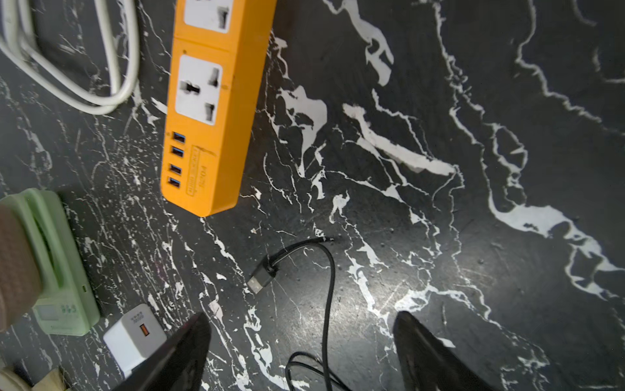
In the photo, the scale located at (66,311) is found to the left of the gripper.
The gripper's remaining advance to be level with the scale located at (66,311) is 12.7 cm.
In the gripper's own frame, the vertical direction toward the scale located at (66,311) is down.
